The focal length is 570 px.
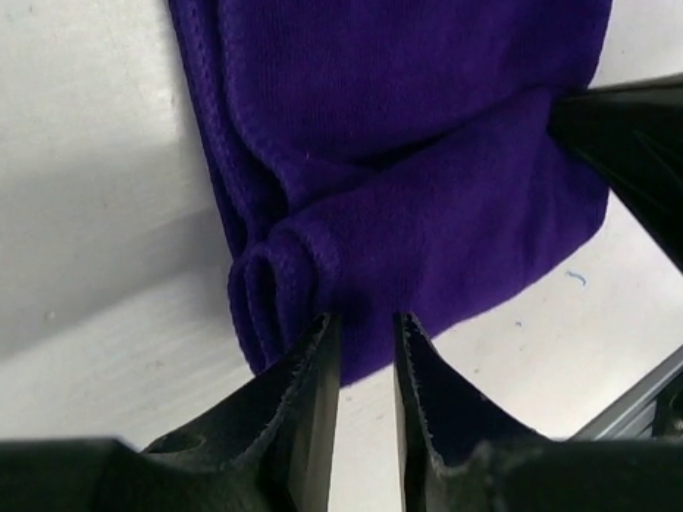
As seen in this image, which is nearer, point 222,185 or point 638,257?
point 222,185

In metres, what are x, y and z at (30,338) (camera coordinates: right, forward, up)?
(-0.080, 0.156, -0.021)

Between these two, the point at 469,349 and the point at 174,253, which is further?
the point at 469,349

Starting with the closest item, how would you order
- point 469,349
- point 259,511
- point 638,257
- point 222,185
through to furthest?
point 259,511
point 222,185
point 469,349
point 638,257

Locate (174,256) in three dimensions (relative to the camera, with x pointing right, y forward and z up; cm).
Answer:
(-4.7, 16.8, 0.0)

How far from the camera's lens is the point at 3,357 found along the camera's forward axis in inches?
6.11

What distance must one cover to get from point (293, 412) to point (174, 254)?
94mm

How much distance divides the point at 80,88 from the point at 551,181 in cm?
15.3

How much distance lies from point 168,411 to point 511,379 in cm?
18.1

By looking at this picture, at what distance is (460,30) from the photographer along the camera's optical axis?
0.17 m

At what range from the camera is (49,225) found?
0.15 m

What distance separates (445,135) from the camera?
0.19m

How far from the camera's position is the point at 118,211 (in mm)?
155

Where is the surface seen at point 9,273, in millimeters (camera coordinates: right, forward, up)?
(-80, 147, -4)

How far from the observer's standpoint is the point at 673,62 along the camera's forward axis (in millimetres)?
263

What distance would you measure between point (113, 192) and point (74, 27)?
41 mm

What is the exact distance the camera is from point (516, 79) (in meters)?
0.19

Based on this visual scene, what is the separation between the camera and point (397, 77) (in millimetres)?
170

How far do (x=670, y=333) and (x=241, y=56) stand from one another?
1.257 ft

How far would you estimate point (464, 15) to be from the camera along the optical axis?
0.568 ft

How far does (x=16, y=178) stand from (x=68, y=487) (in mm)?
125

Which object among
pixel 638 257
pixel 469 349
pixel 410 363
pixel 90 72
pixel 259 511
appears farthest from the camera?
pixel 638 257
